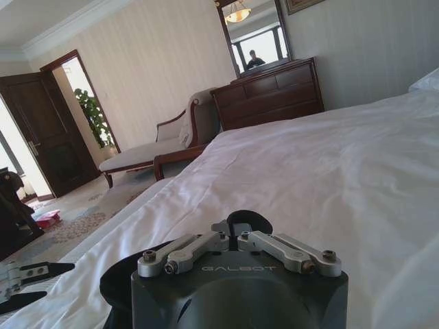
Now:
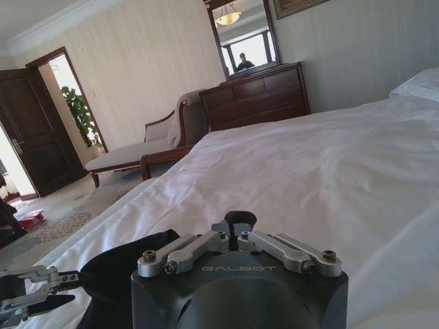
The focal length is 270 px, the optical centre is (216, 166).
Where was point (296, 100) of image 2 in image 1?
[309, 97]
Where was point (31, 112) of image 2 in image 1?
[46, 115]
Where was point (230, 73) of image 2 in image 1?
[241, 71]
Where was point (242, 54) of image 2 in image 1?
[252, 51]
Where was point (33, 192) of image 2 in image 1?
[50, 192]
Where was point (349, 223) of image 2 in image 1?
[377, 227]
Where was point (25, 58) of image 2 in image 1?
[40, 62]
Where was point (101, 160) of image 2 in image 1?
[114, 161]
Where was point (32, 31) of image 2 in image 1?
[46, 35]
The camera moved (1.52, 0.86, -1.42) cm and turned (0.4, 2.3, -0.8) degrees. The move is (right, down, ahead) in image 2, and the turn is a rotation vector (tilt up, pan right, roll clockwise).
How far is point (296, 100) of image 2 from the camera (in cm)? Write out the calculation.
Same point in image 1: (309, 97)
Lens distortion: small
With the camera's turn undone = (309, 97) rotated by (-0.4, -2.3, 0.8) degrees = (298, 101)
Parallax in x = 298 − 296 = 2 px, too small to triangulate
Estimated depth ≈ 280.4 cm
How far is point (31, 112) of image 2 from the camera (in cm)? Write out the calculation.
Same point in image 1: (46, 115)
Lens distortion: small
With the camera's turn undone = (46, 115) rotated by (-0.4, -2.3, 0.8) degrees = (31, 113)
Parallax in y = 113 − 112 = 1 px, too small to triangulate
Estimated depth ≈ 432.2 cm
